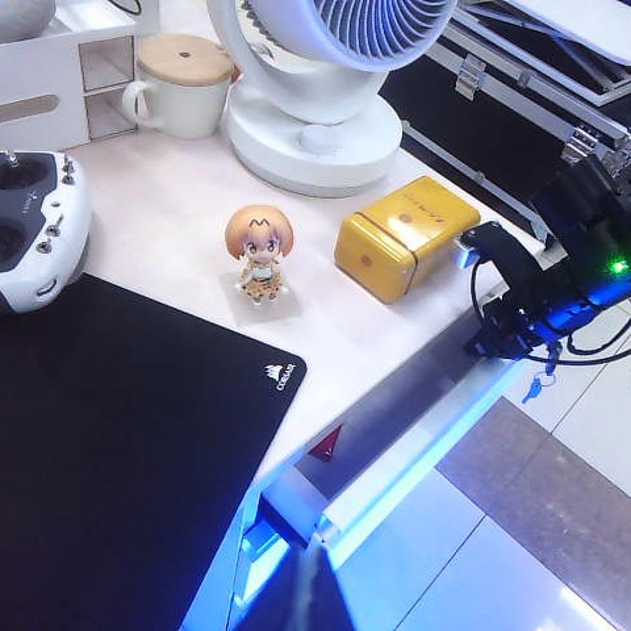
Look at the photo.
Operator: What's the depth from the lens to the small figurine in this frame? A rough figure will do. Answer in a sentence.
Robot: In camera coordinates, the small figurine has a depth of 19 in.
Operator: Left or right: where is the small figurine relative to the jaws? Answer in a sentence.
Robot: Relative to the end effector, the small figurine falls on the left.
